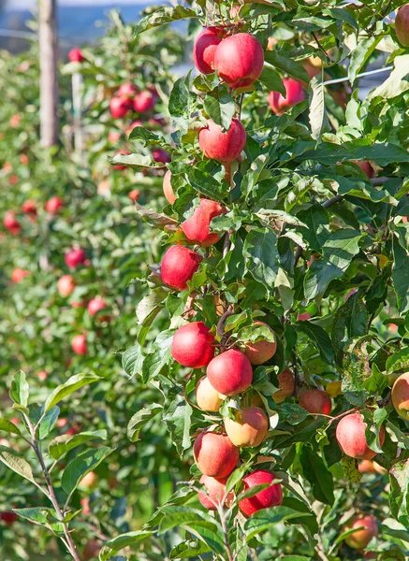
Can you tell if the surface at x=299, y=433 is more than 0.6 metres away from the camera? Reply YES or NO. YES
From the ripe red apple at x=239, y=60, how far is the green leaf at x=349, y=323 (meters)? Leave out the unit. 0.39
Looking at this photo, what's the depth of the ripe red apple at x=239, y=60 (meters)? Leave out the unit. 1.38
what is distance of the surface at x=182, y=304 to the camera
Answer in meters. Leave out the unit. 1.44
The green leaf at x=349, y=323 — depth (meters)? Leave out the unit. 1.48
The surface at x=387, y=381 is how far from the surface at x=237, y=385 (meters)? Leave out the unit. 0.21
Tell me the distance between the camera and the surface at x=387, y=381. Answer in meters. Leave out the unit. 1.42
